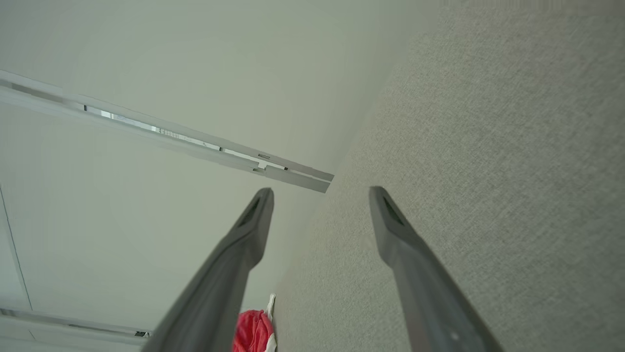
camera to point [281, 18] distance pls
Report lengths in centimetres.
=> 56.8 centimetres
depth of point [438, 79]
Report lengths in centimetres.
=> 24.4 centimetres
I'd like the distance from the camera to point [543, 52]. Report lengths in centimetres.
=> 15.1 centimetres
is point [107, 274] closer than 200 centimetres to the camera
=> yes
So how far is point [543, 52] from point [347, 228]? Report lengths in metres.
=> 0.255 metres
